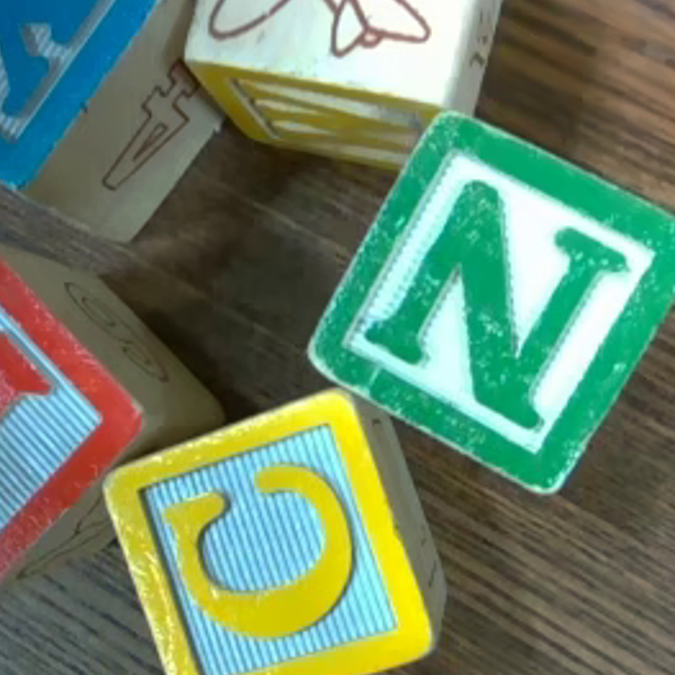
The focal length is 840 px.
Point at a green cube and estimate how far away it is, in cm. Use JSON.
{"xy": [522, 265], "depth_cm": 8.2}
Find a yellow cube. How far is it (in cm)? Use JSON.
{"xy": [270, 524], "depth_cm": 8.6}
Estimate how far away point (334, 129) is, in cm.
10.0
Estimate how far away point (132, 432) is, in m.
0.09
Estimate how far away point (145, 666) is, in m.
0.12
